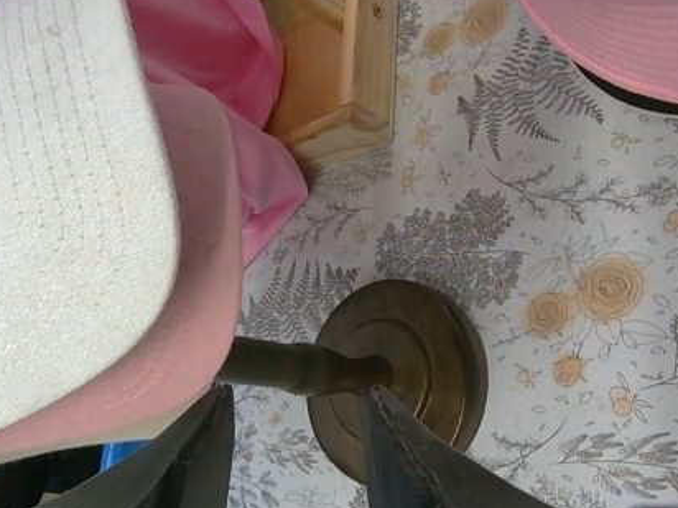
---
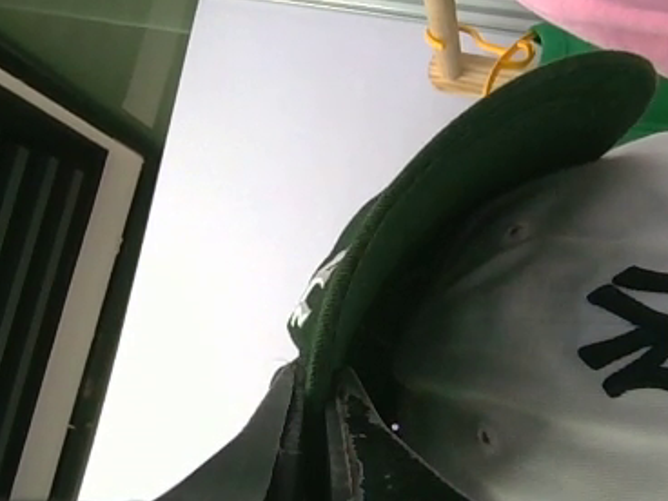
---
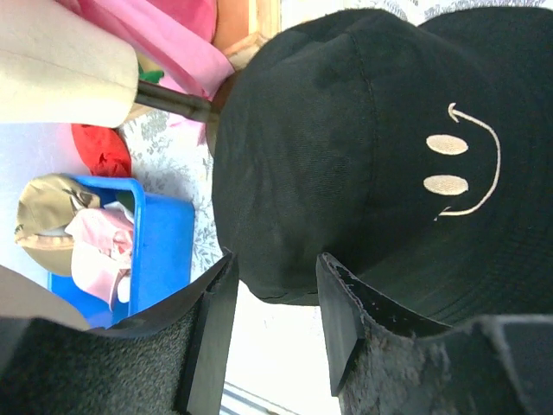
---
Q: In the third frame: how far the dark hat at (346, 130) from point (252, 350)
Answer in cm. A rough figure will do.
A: Approx. 46 centimeters.
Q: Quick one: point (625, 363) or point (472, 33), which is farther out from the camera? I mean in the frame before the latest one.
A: Point (472, 33).
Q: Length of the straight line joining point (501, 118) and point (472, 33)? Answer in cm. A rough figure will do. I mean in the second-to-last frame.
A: Approx. 62 centimeters.
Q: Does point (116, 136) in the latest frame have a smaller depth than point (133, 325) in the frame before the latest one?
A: Yes.
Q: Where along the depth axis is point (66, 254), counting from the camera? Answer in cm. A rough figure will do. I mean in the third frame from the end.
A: Approx. 18 centimeters.
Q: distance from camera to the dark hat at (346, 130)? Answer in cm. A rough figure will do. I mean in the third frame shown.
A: Approx. 14 centimeters.
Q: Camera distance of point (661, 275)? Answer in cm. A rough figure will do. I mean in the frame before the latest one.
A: Approx. 16 centimeters.
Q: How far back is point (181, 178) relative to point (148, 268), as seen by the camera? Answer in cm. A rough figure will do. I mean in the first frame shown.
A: Approx. 3 centimeters.
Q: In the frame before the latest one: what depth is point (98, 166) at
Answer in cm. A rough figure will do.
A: Approx. 254 centimeters.
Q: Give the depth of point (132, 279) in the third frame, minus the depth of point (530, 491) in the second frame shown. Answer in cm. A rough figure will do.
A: 35 centimeters.
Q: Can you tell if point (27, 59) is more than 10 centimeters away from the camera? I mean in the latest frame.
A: Yes.
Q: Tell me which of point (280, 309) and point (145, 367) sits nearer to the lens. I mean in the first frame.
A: Point (145, 367).
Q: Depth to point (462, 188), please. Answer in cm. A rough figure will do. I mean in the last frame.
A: Approx. 14 centimeters.
